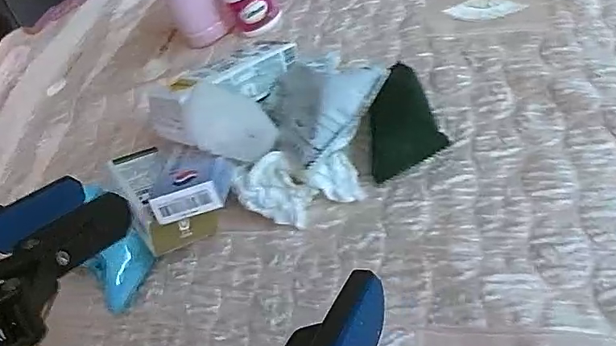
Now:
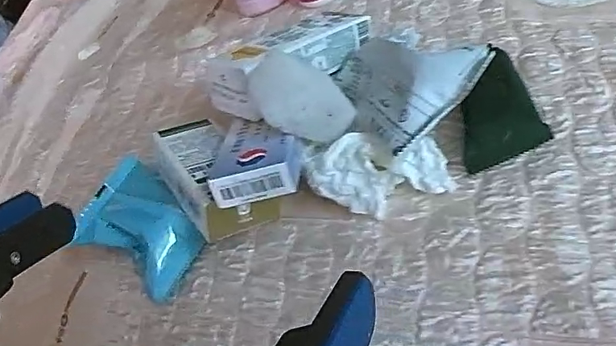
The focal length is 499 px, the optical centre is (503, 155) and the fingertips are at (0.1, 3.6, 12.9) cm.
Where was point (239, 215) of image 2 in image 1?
[180, 230]
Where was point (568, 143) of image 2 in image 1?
[469, 149]
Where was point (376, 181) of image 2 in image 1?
[295, 194]
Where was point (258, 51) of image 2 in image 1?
[191, 83]
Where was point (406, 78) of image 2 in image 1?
[315, 99]
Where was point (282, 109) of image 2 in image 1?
[210, 134]
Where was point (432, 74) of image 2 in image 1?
[335, 94]
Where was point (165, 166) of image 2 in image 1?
[120, 191]
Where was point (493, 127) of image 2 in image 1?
[393, 139]
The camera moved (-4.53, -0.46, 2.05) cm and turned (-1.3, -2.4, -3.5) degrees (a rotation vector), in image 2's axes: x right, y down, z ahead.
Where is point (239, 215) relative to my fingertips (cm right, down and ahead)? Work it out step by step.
In image 1: (180, 230)
Lens distortion: too large to triangulate
Depth ≈ 25.1 cm
Right of the camera ≈ -14.9 cm
Down from the camera ≈ 3.4 cm
From the fingertips = (right, down, depth) - fingertips = (-14.9, 3.4, 25.1) - (0.1, 3.6, 12.9) = (-15.0, -0.2, 12.2) cm
Is that point where the fingertips would close? no
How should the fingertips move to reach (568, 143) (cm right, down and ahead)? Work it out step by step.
In image 1: (469, 149)
Lens distortion: small
With the camera's turn undone = (469, 149) rotated by (1.3, 2.4, 3.5) degrees = (491, 136)
Parallax in x = 491 - 568 = -77 px
Pixels from centre = 491 - 503 = -12 px
Depth = (focal length · move right - pixels from centre · move ahead) / parallax = (499 · (-4.53) - (-12) · 2.05) / (-77) = (-2260.47 - (-24.6)) / (-77) = -2235.87 / (-77) = 29.0 cm
Right of the camera = (x - centre x) · depth / focal length = (568 - 503) · 29.0 / 499 = 3.8 cm
Down from the camera = (y - centre y) · depth / focal length = (143 - 155) · 29.0 / 499 = -0.7 cm
From the fingertips = (right, down, depth) - fingertips = (3.8, -0.7, 29.0) - (0.1, 3.6, 12.9) = (3.7, -4.3, 16.1) cm
Is that point where the fingertips would close? no
